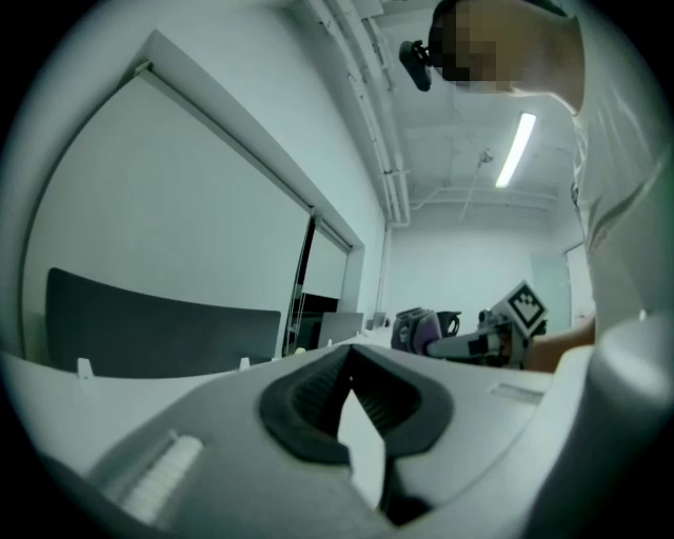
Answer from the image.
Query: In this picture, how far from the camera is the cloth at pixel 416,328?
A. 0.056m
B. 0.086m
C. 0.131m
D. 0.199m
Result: D
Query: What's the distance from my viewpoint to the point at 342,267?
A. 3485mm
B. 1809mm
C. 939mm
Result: B
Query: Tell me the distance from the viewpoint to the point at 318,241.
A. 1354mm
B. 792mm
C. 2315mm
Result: A
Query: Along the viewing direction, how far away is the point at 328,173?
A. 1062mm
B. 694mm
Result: A
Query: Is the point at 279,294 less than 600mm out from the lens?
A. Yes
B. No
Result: B
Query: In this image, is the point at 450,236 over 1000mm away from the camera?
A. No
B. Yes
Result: B
